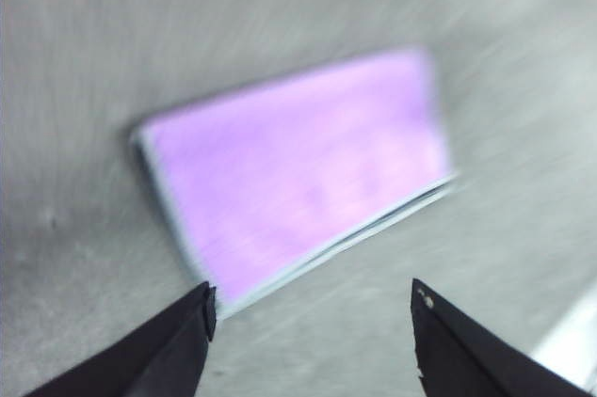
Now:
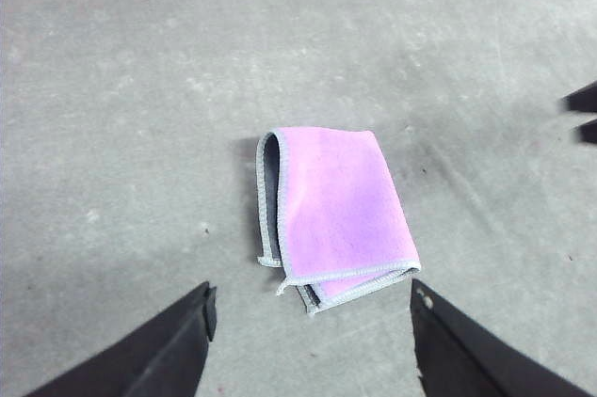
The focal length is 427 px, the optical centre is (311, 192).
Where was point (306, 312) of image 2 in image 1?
hidden
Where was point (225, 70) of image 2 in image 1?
out of view
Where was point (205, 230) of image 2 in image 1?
[51, 223]
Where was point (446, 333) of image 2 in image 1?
on the gripper
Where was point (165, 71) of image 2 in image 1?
out of view
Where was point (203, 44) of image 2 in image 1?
out of view
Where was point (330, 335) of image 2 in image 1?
[242, 343]
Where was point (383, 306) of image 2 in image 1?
[306, 295]
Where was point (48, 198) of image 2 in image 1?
out of view
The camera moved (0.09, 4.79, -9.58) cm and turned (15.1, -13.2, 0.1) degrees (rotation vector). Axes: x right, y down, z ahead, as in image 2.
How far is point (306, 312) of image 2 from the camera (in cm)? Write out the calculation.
Match in image 1: hidden, so can't triangulate
Estimated depth ≈ 32.7 cm
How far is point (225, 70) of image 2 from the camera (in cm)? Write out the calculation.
Match in image 1: out of view, so can't triangulate
Estimated depth ≈ 40.3 cm
